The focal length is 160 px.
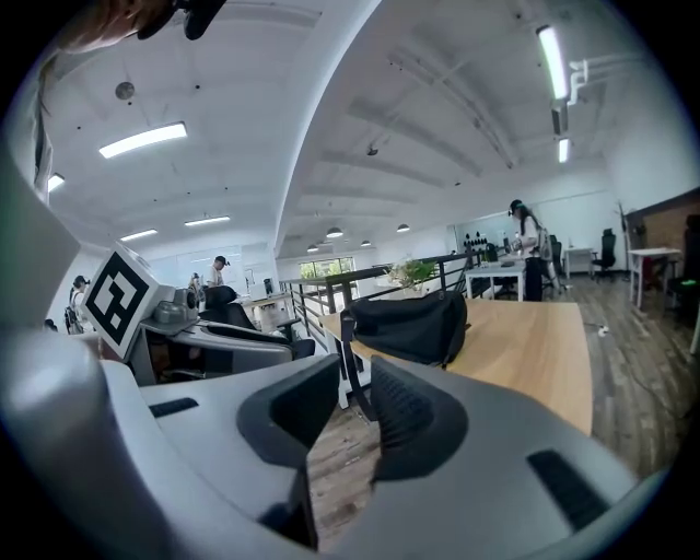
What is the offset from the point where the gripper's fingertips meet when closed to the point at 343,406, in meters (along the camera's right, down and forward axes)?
(-0.057, 0.955, 0.964)

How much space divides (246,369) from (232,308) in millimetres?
1590

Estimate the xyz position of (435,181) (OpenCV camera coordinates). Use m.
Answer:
(2.717, -3.064, 4.614)

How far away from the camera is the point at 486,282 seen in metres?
2.800

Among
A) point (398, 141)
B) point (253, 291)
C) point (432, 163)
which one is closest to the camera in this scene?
point (253, 291)

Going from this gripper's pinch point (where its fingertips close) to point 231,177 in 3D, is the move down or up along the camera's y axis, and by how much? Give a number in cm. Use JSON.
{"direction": "up", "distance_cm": 235.8}

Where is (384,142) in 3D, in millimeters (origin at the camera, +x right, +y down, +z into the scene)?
(684, -2821, 2930)

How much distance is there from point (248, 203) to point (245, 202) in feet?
0.353

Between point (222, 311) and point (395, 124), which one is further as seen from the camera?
point (395, 124)

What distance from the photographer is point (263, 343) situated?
132mm

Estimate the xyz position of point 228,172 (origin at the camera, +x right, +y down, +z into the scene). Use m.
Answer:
(-2.793, -2.315, 2.832)

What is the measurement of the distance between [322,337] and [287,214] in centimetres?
218.9

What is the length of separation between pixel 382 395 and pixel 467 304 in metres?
0.948

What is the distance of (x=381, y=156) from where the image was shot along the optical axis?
11.375ft

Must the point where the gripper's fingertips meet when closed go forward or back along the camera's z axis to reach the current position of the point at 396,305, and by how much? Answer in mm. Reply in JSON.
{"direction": "forward", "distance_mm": 414}

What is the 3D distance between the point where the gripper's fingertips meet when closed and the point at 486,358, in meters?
0.474

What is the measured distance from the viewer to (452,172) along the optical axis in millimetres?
4050

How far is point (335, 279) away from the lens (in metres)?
1.260

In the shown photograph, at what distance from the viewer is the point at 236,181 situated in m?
3.228

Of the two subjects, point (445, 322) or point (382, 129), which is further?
point (382, 129)

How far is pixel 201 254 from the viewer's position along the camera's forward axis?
397.2cm

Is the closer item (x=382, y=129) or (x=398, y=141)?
(x=382, y=129)

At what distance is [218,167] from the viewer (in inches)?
102.15

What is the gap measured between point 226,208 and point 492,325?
598.7 cm

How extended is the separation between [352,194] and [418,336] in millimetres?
5429

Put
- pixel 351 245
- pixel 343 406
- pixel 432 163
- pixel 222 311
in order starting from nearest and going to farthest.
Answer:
pixel 343 406 < pixel 222 311 < pixel 432 163 < pixel 351 245

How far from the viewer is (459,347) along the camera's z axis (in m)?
0.396
